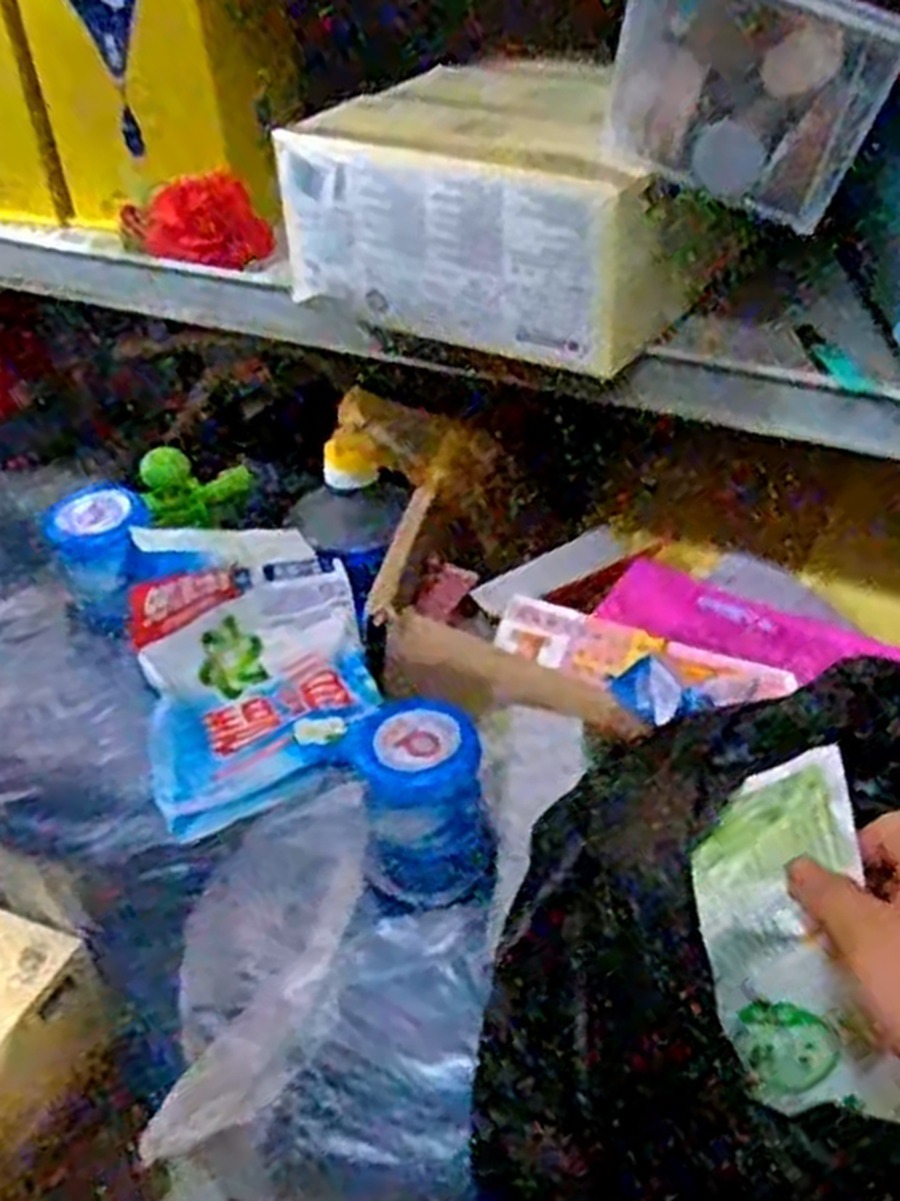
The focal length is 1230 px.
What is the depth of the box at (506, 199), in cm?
76.7
